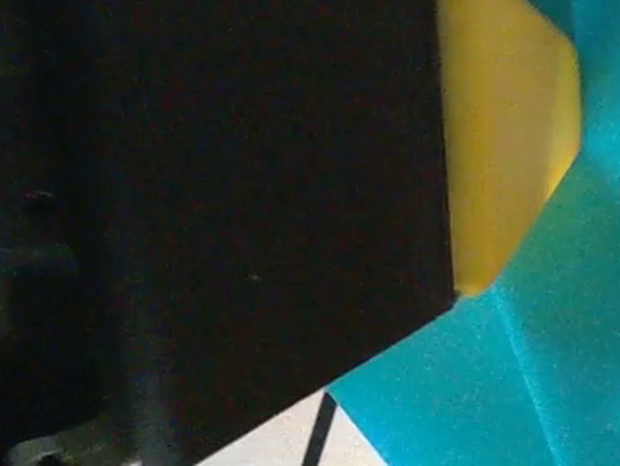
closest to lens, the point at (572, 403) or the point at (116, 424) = The point at (116, 424).
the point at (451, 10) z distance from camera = 7.2 centimetres.
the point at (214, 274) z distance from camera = 6.9 centimetres.
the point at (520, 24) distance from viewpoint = 8.1 centimetres.
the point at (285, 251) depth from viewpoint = 7.1 centimetres.
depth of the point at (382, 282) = 7.5 centimetres.
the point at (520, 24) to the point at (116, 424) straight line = 5.9 centimetres.
